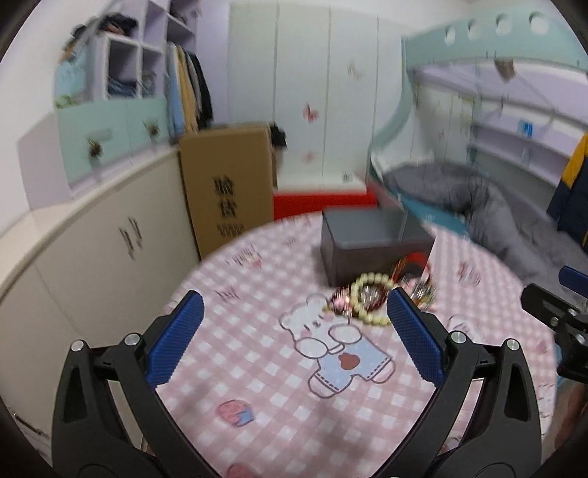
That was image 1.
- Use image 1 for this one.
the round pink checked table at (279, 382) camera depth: 171 mm
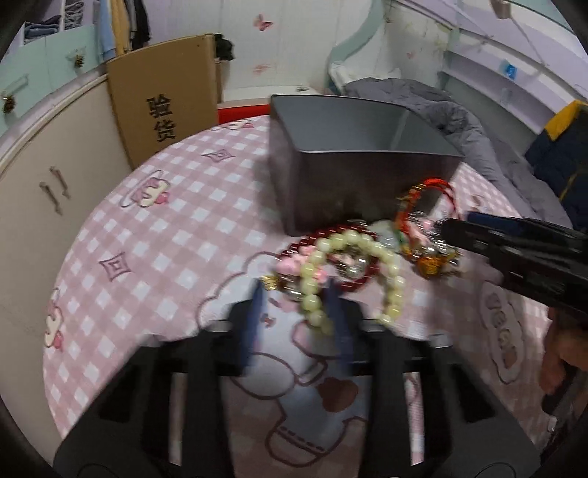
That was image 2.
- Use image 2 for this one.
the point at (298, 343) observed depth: 111 mm
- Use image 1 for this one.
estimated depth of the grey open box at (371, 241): 257 mm
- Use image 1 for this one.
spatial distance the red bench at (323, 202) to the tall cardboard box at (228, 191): 685 mm
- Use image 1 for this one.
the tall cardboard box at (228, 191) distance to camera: 1087 mm
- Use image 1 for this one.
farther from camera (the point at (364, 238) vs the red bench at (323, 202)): the red bench at (323, 202)
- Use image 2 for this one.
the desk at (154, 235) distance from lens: 145 mm
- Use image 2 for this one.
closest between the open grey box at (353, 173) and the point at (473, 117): the open grey box at (353, 173)
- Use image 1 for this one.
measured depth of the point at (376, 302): 252 mm
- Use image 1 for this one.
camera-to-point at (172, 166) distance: 939 mm
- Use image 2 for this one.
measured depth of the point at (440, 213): 190 mm
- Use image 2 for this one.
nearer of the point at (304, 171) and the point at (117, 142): the point at (304, 171)
